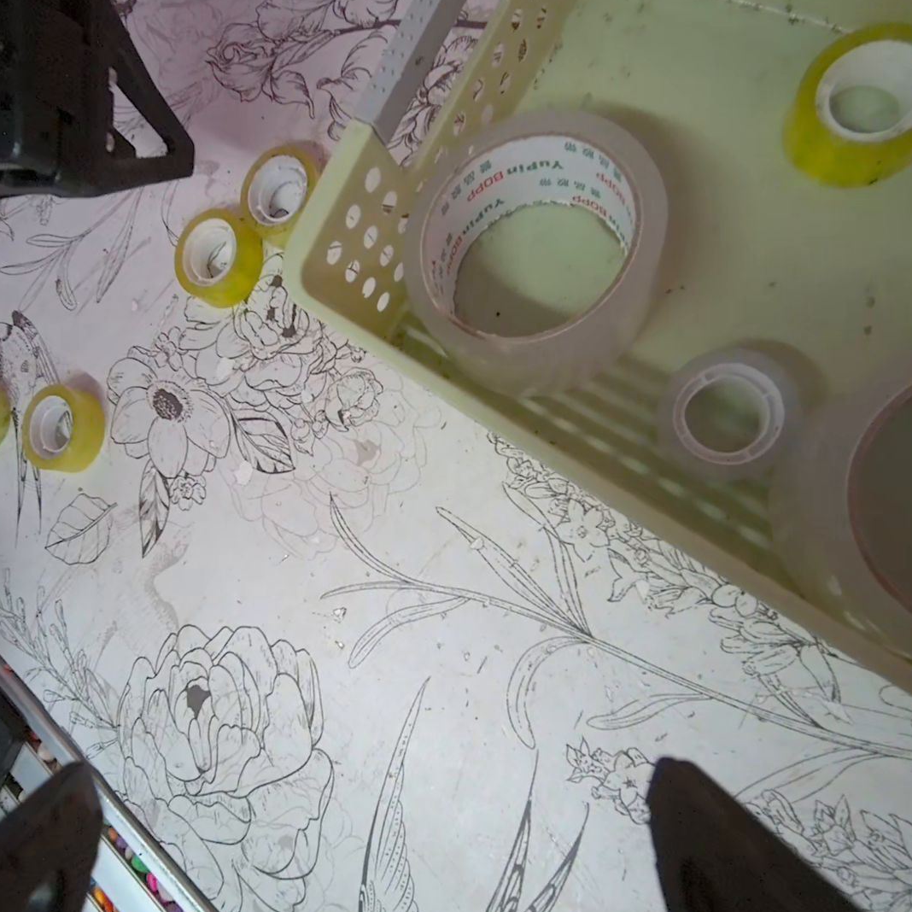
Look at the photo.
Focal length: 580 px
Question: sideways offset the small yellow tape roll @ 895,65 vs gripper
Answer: Looks like 18.9 centimeters to the right.

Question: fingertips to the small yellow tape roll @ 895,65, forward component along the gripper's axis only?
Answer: That'd be 19.0 centimeters.

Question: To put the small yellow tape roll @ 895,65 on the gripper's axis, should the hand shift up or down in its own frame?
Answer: Move up.

